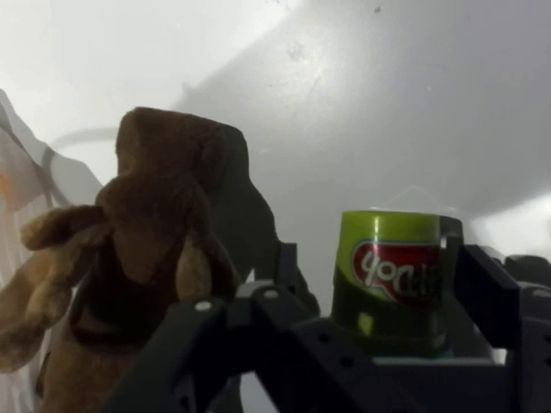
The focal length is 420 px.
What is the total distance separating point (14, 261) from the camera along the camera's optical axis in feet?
0.767

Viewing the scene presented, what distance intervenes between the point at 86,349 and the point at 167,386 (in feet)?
0.359

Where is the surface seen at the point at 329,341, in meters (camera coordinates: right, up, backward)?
(0.012, -0.030, -0.093)

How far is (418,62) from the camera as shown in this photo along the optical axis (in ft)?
0.561

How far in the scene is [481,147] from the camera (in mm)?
166

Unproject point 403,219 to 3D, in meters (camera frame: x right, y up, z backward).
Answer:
(0.046, -0.005, -0.148)

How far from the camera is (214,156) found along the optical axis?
194 millimetres

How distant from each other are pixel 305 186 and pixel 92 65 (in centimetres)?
13.7

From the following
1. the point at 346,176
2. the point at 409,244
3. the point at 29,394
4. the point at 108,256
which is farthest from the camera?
the point at 29,394

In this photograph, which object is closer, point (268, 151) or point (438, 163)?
point (438, 163)

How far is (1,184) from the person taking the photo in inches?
9.26

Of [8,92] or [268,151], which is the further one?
[8,92]

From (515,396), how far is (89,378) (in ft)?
0.523

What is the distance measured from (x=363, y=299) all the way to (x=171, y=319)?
2.74 inches

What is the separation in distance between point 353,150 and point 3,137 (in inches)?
7.94

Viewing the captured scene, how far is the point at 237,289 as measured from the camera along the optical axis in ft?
0.575

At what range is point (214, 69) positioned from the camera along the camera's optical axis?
8.19 inches

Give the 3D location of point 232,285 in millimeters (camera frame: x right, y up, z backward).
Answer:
(-17, -32, -173)

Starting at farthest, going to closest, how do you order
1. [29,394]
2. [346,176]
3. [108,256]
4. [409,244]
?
[29,394] → [346,176] → [108,256] → [409,244]

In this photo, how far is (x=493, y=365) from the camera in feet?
0.304

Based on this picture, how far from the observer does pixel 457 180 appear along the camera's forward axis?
171mm

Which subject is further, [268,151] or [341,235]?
[268,151]

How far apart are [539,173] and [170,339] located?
0.484ft
